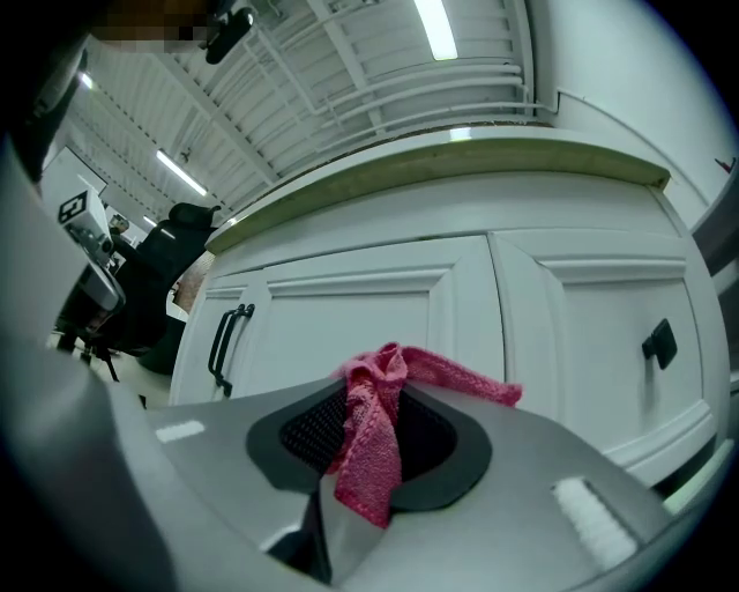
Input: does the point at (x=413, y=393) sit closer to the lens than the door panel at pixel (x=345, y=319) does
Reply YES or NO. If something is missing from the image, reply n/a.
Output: YES.
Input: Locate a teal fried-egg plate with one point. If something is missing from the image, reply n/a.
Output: n/a
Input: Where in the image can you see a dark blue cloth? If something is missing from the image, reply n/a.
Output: n/a
